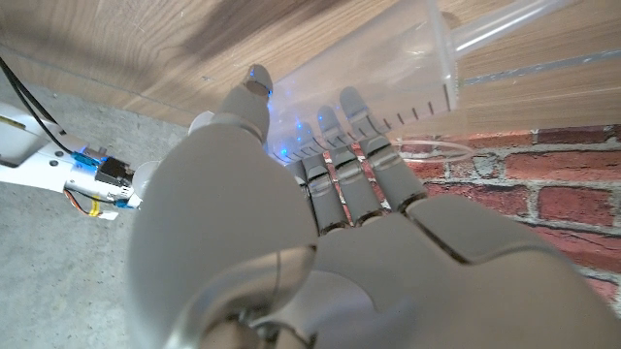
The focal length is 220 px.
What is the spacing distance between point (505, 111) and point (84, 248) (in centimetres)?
110.8

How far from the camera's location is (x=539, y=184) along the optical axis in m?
0.415

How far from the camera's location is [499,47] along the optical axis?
0.242m

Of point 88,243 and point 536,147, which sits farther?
point 88,243

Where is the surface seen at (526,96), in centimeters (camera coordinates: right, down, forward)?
(33.9, -11.9, 33.1)

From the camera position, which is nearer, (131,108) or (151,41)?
(151,41)

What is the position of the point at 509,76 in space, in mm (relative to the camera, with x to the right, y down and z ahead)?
(274, -129, 289)

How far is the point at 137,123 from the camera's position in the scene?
28.98 inches

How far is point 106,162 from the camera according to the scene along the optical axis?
307 mm

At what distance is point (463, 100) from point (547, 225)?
10.49 inches

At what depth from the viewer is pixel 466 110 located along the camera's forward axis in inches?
15.81

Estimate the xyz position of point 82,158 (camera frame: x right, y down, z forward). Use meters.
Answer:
(-0.305, -0.028, 0.296)

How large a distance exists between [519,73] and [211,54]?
1.400 ft

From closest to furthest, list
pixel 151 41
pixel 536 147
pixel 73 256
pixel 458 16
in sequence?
pixel 458 16 → pixel 151 41 → pixel 536 147 → pixel 73 256

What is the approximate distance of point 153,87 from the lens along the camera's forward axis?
48.2cm

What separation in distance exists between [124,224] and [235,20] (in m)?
0.777

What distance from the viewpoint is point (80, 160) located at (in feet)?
0.966

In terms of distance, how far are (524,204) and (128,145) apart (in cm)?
107.7

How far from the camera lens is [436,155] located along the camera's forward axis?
1.848 feet

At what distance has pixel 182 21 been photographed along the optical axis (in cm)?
26.4

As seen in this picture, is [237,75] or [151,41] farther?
[237,75]

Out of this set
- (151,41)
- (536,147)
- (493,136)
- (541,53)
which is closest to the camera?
(541,53)

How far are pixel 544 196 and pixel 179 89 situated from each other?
762 millimetres
